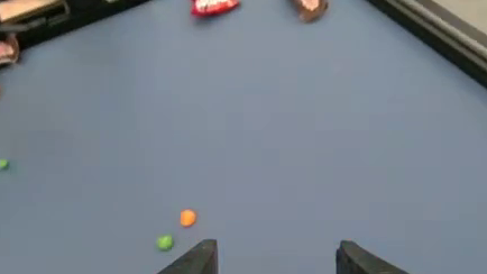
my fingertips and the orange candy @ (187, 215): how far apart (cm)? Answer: ~25.2 cm
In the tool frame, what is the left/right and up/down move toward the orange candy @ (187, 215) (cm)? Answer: left by 6.7 cm; down by 9.0 cm
